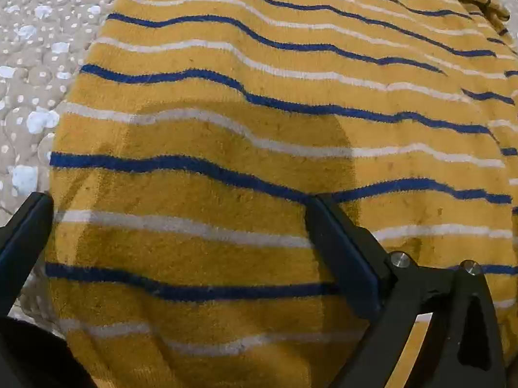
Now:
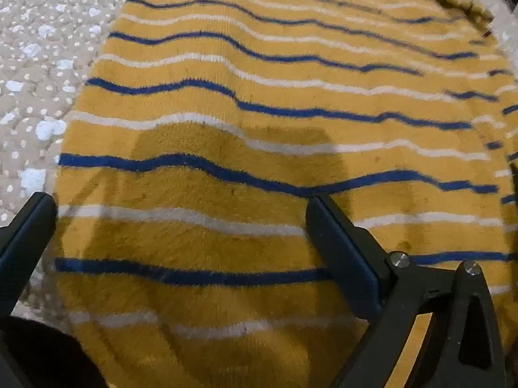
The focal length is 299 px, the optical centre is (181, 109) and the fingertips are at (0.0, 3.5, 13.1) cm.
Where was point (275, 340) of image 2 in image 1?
[273, 355]
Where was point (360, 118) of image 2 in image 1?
[376, 117]
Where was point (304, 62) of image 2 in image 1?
[319, 52]
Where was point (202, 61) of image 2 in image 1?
[208, 49]
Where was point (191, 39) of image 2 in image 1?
[197, 23]
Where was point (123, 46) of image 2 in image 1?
[123, 28]
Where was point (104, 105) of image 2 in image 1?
[99, 96]
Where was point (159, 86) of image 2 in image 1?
[160, 75]
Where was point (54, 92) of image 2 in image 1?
[48, 79]
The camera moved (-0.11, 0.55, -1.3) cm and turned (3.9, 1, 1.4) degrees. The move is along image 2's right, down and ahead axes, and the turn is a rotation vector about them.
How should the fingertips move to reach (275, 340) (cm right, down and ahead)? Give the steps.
Match in image 1: (273, 355)
Lens distortion: too large to triangulate
Depth by eye: about 8.0 cm
Right of the camera: about 3.4 cm
Down from the camera: about 8.4 cm
From the fingertips = (right, down, depth) - fingertips = (3.4, 8.4, 8.0) - (0.0, 3.5, 13.1) = (3.4, 4.9, -5.1) cm
Between the fingers? no
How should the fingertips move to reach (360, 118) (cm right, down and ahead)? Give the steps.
Match in image 1: (376, 117)
Lens distortion: too large to triangulate
Depth by eye: about 13.7 cm
Right of the camera: about 9.4 cm
Down from the camera: about 0.5 cm
From the fingertips = (right, down, depth) - fingertips = (9.4, 0.5, 13.7) - (0.0, 3.5, 13.1) = (9.4, -3.0, 0.6) cm
Between the fingers? no
